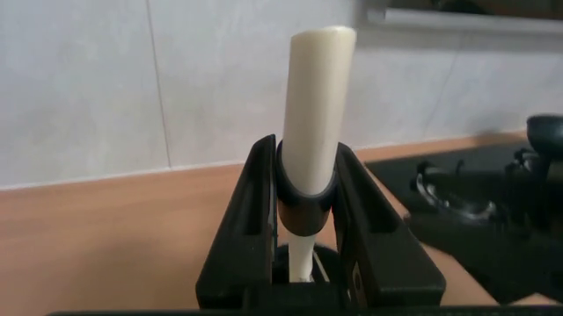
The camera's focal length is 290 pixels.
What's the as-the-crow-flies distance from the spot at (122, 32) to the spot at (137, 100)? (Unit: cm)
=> About 13.0 cm apart.
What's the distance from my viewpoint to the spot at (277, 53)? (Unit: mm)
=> Roughly 605 mm from the viewpoint.
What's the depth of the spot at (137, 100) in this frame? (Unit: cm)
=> Approximately 57.5 cm.
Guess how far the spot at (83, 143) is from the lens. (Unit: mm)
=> I'd say 588 mm.
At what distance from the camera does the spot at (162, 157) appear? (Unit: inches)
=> Close to 26.3 in.
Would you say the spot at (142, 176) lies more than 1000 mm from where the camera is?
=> No.
